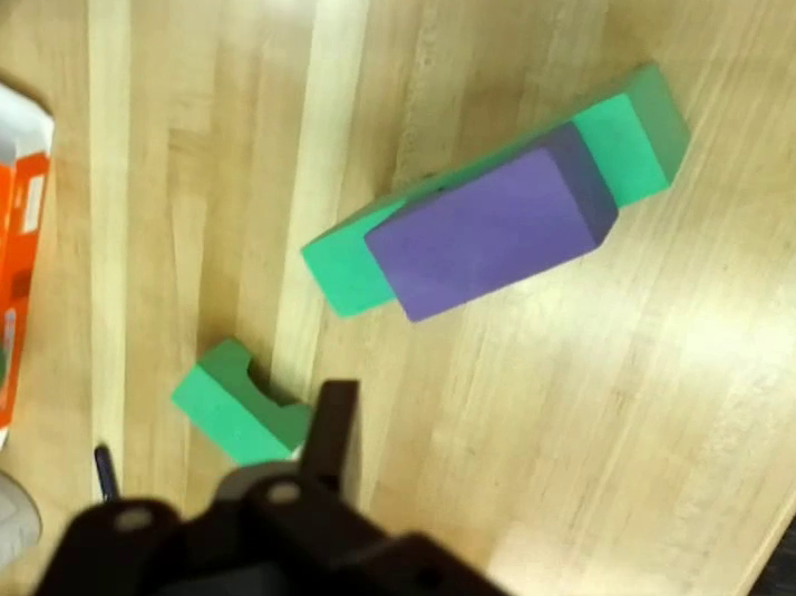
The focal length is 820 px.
What's the minimum gripper opening that fits around the purple block at column 498, row 227? around 0.036 m
Please compute the straight-line distance between the purple block at column 498, row 227 and the larger green arch block at column 632, row 127. around 0.058 m
Estimate the actual length of the purple block at column 498, row 227. around 0.081 m
